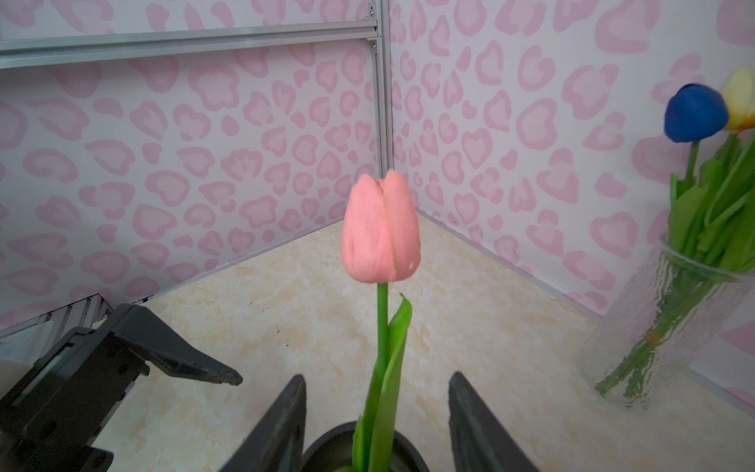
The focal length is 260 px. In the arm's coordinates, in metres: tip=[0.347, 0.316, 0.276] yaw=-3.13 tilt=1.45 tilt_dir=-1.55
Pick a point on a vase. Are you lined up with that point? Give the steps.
Vase: pixel (677, 300)
Going straight down, the gripper lands at: (377, 425)
Gap right in the image: about 0.283 m
Gap up in the image: about 0.125 m
Image right, in the arm's axes = (cos(yaw), sin(yaw)) = (cos(-3.13), sin(-3.13)) = (-1.000, -0.012)
Image up, in the arm's axes = (-sin(yaw), cos(yaw)) = (0.012, -1.000)
Move = gap right * image right + gap up * image up = 0.283 * (-1.000, -0.012) + 0.125 * (0.012, -1.000) = (-0.281, -0.128) m
Target = tip + move = (0.347, 0.316) + (-0.281, -0.128) = (0.066, 0.188) m
Length of the move = sqrt((-0.281)^2 + (-0.128)^2) = 0.309 m
Lined up (within 0.02 m)? 0.309 >= 0.02, so no
